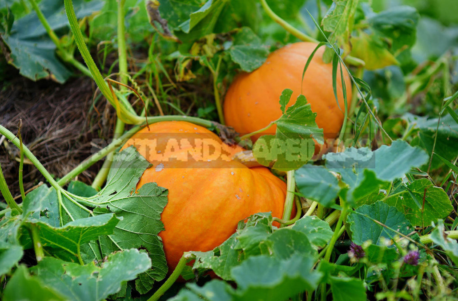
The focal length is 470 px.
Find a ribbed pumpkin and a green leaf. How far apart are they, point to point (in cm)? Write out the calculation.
Ribbed pumpkin: pixel (202, 187), depth ~ 80.6 cm
Green leaf: pixel (131, 214), depth ~ 79.2 cm
Offset across the image ~ 12.6 cm
Depth offset = 80.6 - 79.2 = 1.4 cm
Straight-line distance = sqrt(offset across the image**2 + depth offset**2) = sqrt(12.6**2 + 1.4**2) = 12.7 cm
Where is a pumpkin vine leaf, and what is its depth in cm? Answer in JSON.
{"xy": [290, 136], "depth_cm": 83.8}
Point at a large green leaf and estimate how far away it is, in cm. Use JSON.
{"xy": [359, 173], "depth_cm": 64.4}
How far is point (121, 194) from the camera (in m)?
0.809
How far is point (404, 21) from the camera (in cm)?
111.9
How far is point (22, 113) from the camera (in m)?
1.064
